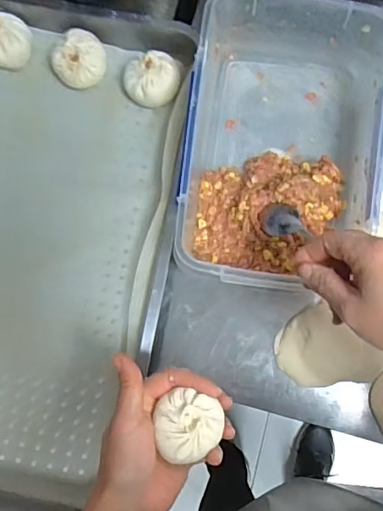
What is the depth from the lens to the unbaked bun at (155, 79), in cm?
58.5
